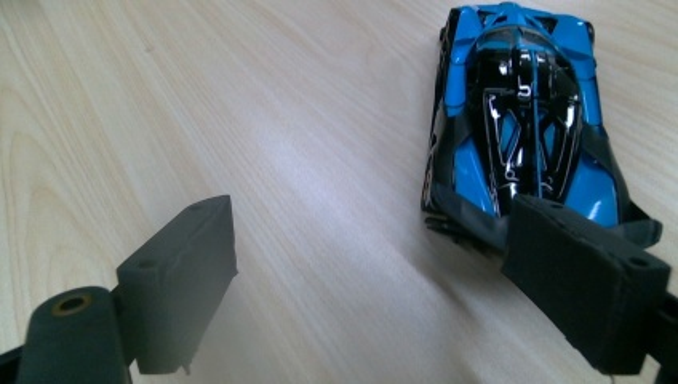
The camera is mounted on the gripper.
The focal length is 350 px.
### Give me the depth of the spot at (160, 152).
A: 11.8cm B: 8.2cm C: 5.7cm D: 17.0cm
D

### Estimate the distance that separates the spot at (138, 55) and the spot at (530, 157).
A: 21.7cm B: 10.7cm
A

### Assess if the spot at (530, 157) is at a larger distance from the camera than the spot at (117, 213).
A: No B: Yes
A

